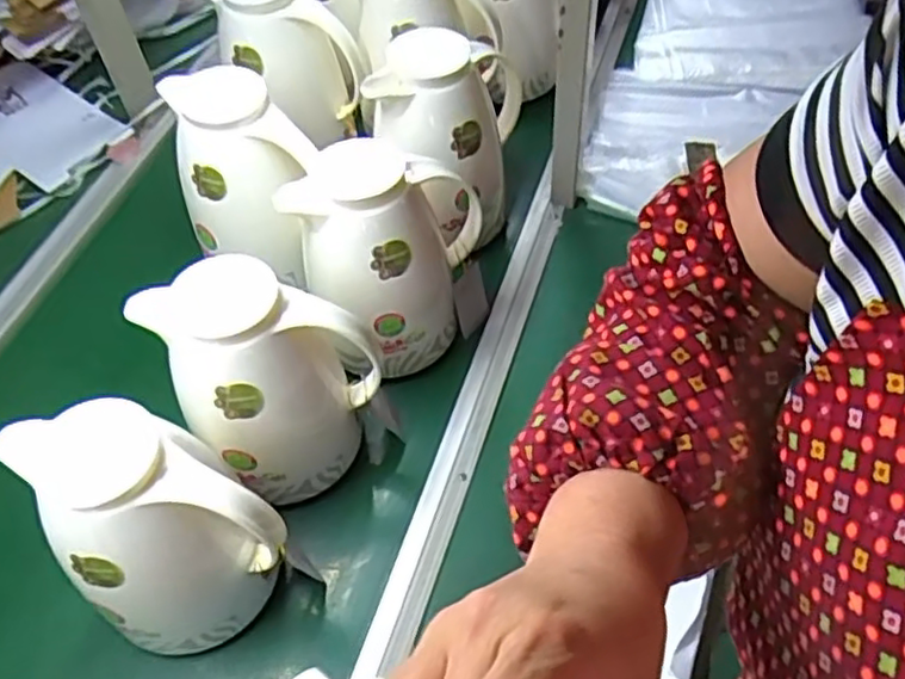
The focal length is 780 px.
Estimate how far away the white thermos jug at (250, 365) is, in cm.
71.0
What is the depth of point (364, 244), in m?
0.74
